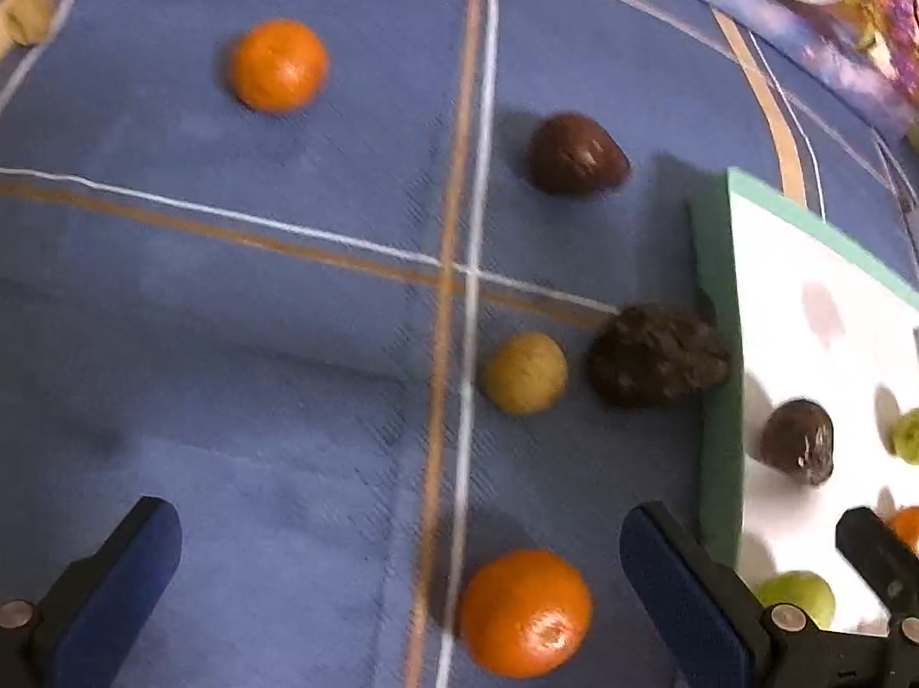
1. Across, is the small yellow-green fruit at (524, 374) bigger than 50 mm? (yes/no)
No.
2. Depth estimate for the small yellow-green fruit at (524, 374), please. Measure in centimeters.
Approx. 15.4 cm.
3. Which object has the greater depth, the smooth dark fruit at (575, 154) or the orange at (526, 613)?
The smooth dark fruit.
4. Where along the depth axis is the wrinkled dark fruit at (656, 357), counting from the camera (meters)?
Approx. 0.158 m.
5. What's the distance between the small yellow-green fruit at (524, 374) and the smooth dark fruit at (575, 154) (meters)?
Approx. 0.087 m.
